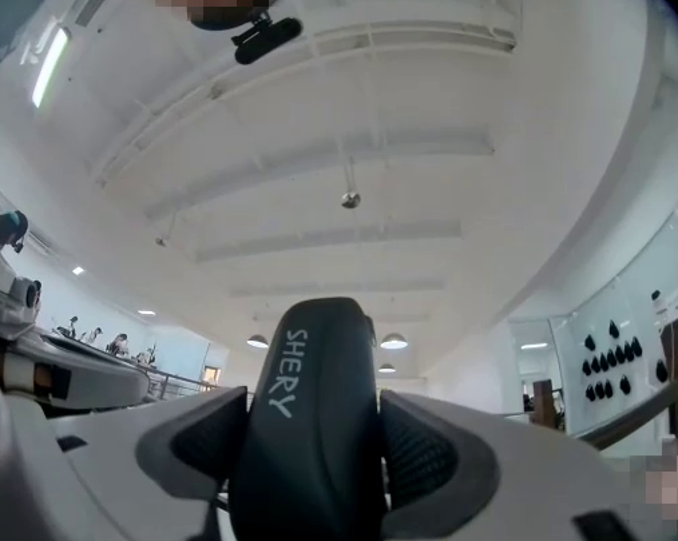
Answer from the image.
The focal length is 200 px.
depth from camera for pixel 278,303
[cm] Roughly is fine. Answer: Approx. 561cm
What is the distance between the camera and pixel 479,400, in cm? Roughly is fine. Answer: Approx. 278cm
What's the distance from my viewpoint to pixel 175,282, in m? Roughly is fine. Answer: Approx. 4.07m
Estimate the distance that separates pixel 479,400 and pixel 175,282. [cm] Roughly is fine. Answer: Approx. 697cm
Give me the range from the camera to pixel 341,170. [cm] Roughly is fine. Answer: Approx. 255cm
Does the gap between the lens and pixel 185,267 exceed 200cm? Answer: Yes
